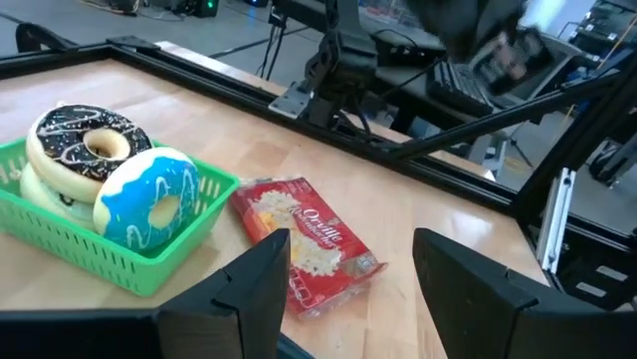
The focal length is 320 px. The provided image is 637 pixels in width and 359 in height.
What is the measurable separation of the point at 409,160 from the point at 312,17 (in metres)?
0.579

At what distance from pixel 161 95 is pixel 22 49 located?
204mm

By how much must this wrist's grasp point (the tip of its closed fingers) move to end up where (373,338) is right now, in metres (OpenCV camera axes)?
(0.033, 0.107, 0.152)

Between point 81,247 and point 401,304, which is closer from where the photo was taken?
point 81,247

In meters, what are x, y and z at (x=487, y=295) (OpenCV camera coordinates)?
(0.035, 0.023, 0.067)

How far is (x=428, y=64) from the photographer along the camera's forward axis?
961 millimetres

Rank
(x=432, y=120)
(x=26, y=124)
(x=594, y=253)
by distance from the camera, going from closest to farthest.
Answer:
(x=26, y=124) < (x=594, y=253) < (x=432, y=120)

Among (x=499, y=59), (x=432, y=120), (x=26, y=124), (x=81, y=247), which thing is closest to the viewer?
(x=81, y=247)

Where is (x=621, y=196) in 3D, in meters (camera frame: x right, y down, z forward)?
(3.341, 0.153, 3.550)

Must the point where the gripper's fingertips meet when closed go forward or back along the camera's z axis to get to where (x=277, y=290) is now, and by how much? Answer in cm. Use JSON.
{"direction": "back", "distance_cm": 2.3}

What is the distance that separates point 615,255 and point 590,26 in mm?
5579

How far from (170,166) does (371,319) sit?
0.203 m

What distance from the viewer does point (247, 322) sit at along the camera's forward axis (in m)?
0.064

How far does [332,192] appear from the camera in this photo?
41.4 centimetres

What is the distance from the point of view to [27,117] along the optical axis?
0.347 metres

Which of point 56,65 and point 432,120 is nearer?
point 56,65

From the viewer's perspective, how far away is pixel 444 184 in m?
0.517

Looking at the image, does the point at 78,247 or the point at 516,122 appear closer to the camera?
the point at 78,247

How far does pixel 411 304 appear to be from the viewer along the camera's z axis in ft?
0.993

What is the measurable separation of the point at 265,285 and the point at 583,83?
50.8 centimetres

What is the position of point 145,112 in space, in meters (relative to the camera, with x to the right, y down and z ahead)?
(-0.235, -0.095, 0.429)

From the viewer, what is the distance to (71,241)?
20.8 cm

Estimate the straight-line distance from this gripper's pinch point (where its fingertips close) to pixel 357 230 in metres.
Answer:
0.262

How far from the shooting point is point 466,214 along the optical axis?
1.570ft

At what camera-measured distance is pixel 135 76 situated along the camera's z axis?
0.503m

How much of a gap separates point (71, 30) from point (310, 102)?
10.785ft

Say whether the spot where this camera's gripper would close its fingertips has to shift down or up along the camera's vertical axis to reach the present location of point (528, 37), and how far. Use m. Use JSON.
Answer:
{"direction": "up", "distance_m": 0.131}
